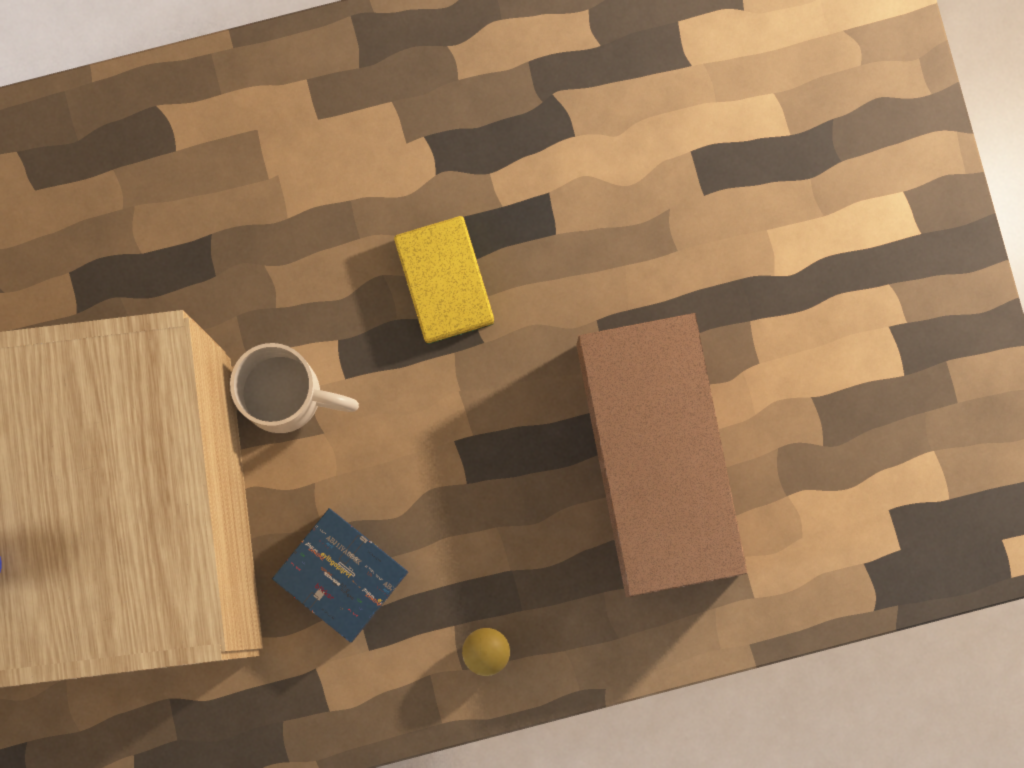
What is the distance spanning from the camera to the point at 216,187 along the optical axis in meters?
2.286

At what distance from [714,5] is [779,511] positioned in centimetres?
43.6

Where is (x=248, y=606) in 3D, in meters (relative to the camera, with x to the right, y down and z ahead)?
(-0.212, 0.179, 2.167)

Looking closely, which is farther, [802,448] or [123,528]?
[802,448]

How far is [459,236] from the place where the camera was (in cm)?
225.8

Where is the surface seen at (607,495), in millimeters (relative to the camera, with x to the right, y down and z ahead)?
(79, 93, 2233)

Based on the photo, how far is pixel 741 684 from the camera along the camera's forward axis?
3.030 meters

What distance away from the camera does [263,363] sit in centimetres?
226.9

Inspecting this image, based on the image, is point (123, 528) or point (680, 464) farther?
point (680, 464)

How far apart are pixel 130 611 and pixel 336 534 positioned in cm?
30.7

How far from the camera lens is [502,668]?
7.301ft

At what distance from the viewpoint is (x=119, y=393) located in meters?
1.968

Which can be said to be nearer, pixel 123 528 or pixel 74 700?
pixel 123 528

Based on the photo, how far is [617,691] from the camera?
224.8 centimetres

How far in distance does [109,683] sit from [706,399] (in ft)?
1.810

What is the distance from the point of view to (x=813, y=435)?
2.268 meters

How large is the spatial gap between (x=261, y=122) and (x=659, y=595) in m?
0.524
